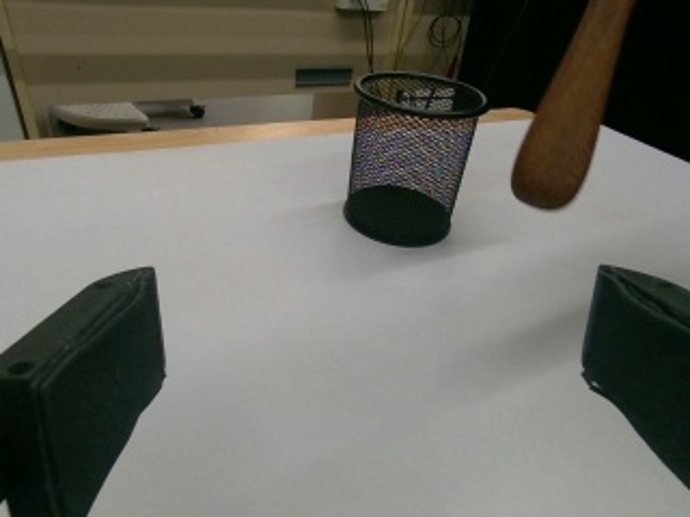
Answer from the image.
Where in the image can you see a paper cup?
I don't see a paper cup.
Locate the cup and estimate the distance from the camera (cm).
(415, 158), 29.9 cm
Of the spot at (294, 138) and the spot at (167, 281), which sits deeper in the scene?
the spot at (294, 138)
What distance is the brush handle from the camera at (cm)?
~20.9 cm
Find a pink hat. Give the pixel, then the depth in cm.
This photo doesn't show any pink hat.
What's the distance from my viewpoint to the spot at (39, 388) (cm)?
~5.6 cm
